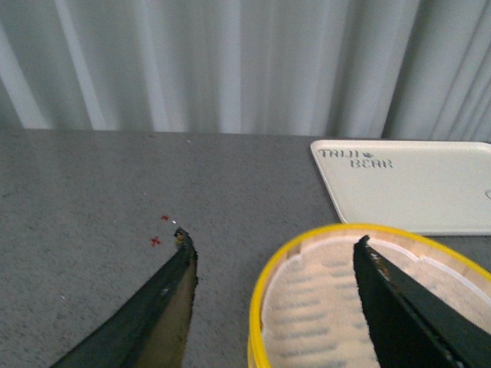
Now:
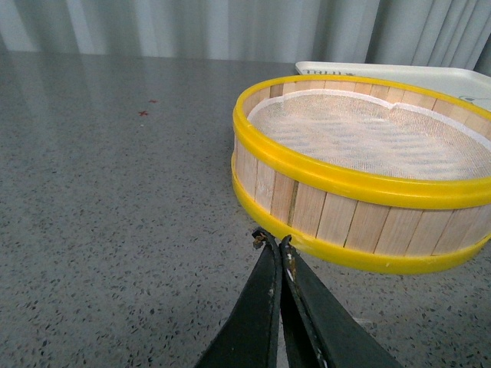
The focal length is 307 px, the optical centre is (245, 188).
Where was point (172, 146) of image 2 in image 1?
hidden
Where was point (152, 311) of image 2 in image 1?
out of view
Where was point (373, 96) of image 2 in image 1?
[397, 245]
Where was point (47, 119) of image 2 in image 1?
[59, 255]
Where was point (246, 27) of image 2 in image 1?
[259, 102]
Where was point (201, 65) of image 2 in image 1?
[213, 145]
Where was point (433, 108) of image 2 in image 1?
[463, 274]
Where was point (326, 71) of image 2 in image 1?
[342, 153]
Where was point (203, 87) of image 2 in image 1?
[216, 186]
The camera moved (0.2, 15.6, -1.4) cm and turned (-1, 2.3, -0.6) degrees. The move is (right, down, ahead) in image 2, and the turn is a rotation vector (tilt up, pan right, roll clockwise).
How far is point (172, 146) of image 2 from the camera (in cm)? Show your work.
Match in image 1: hidden, so can't triangulate
Depth by eye ~ 32.3 cm
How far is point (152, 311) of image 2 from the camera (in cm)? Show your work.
Match in image 1: out of view, so can't triangulate
Depth by eye ~ 16.3 cm
